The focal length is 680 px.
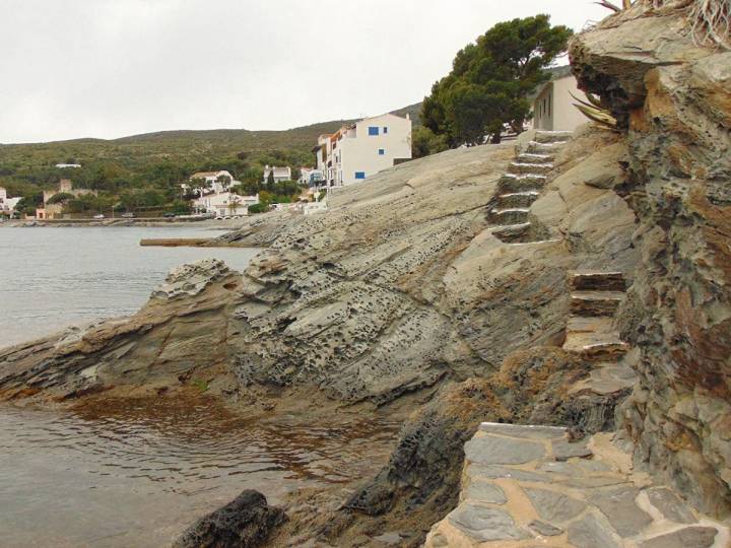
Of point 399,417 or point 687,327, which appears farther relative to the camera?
point 399,417

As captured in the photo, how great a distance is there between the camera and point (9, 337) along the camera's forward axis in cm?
2020

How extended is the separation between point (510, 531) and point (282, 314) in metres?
9.38

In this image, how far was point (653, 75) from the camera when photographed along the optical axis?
466cm

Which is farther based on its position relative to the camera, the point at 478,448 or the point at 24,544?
the point at 24,544

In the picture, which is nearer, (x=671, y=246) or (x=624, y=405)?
(x=671, y=246)

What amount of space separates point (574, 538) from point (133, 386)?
36.6 ft

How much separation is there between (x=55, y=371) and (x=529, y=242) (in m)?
9.55

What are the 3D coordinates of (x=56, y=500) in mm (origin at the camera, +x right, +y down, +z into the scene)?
(-4036, 2962, 8906)

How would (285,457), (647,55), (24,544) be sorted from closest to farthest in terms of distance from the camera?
(647,55) < (24,544) < (285,457)

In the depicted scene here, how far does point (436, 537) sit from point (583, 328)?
13.6 ft

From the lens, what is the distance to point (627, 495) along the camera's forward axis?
4.39m

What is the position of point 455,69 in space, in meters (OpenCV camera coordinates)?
(5.47, -12.46, 41.56)

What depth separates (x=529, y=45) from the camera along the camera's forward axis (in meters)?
34.0

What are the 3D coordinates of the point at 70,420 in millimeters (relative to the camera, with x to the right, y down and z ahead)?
(-5235, 2604, 12109)

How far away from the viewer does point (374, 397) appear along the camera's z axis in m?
11.4

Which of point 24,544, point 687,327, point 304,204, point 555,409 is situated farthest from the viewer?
point 304,204

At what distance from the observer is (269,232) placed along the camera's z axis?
62.2 meters

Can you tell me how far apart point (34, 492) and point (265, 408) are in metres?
3.99

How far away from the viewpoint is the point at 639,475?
4.62 meters

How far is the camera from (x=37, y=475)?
31.9ft

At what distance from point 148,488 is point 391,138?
1571 inches

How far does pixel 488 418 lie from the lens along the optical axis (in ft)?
21.5
